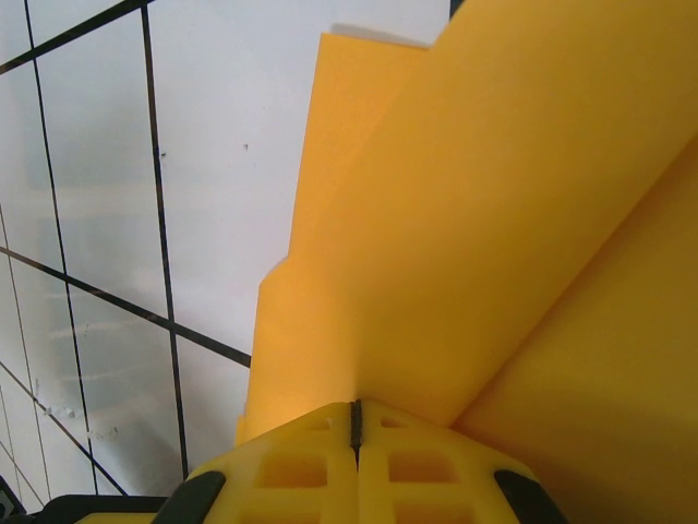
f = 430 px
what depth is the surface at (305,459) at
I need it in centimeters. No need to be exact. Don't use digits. Seven centimetres.
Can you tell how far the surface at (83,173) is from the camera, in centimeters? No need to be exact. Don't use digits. Seventeen centimetres.
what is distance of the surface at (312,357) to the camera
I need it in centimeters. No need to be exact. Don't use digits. Ten centimetres.
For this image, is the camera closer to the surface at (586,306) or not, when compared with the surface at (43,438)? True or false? True.
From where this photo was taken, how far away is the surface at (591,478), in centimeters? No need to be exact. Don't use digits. Six centimetres.
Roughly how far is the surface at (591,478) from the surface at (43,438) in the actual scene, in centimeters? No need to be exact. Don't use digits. Thirty-five centimetres.
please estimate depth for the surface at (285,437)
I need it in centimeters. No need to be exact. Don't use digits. Seven centimetres.
